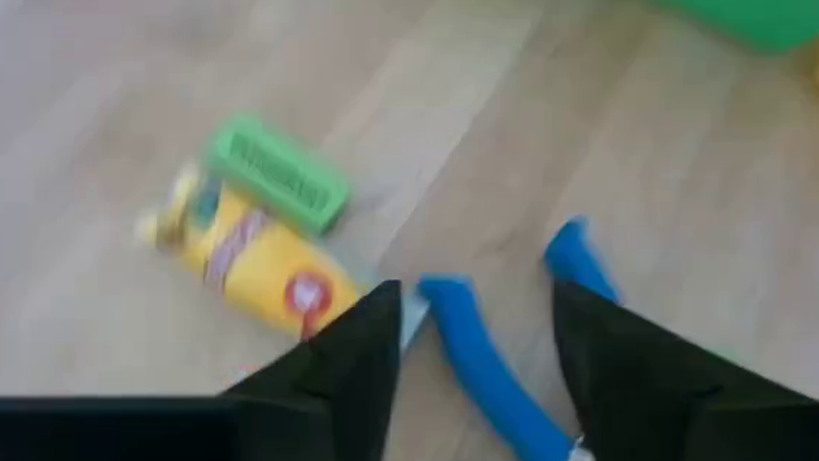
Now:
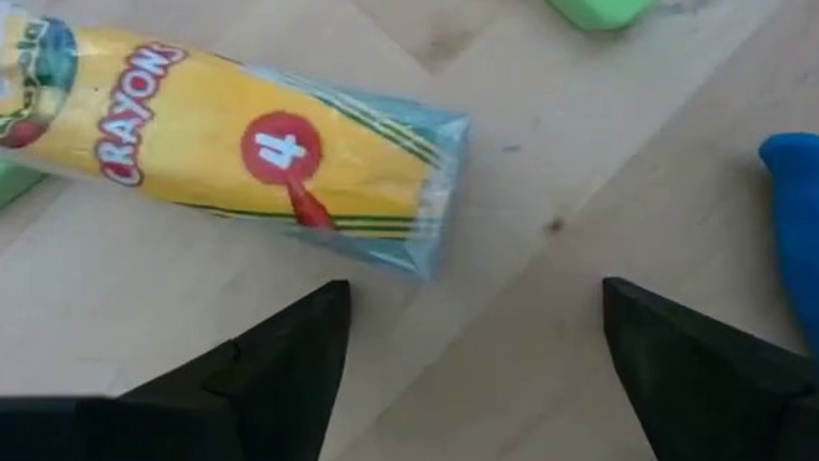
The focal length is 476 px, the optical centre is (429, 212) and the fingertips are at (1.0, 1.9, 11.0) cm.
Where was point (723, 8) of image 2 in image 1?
[388, 204]
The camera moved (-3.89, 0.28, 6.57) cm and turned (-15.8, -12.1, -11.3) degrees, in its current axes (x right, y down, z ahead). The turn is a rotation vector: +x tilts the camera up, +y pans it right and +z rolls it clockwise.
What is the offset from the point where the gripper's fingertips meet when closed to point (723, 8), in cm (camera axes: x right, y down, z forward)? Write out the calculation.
Match in image 1: (388, 204)
Lens distortion: small
With the camera's turn undone = (388, 204) rotated by (15.8, 12.1, 11.3) degrees = (505, 70)
Parallax in x = 505 - 723 = -218 px
Pixels from centre = 505 - 429 = 76 px
Depth = (focal length · move right - pixels from centre · move ahead) / parallax = (476 · (-3.89) - 76 · 6.57) / (-218) = (-1851.64 - 499.32) / (-218) = -2350.96 / (-218) = 10.8 cm
Right of the camera = (x - centre x) · depth / focal length = (723 - 429) · 10.8 / 476 = 6.7 cm
Down from the camera = (y - centre y) · depth / focal length = (8 - 212) · 10.8 / 476 = -4.6 cm
Offset = (right, down, depth) - fingertips = (6.7, -4.6, 10.8) - (1.0, 1.9, 11.0) = (5.7, -6.5, -0.2) cm
Between the fingers? no
